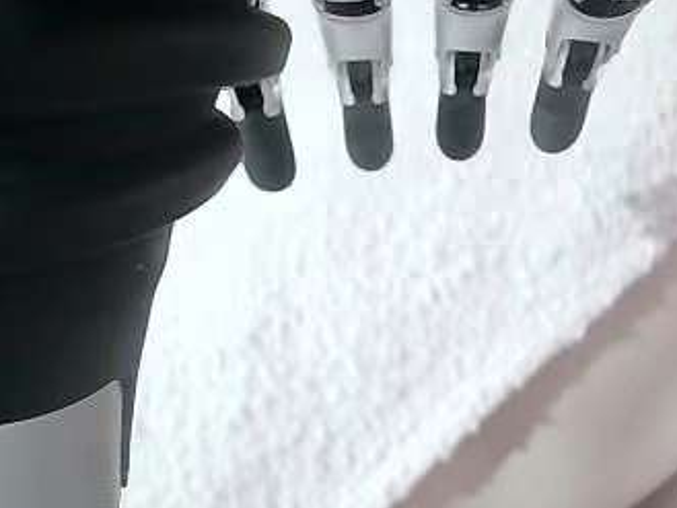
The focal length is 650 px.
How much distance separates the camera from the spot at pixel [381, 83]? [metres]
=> 0.148 m
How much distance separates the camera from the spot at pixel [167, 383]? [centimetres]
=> 24.5 cm
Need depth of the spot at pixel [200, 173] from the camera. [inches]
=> 2.6 in
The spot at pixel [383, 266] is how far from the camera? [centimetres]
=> 23.8 cm
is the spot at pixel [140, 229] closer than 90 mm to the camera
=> yes
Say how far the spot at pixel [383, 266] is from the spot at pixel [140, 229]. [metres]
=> 0.180 m
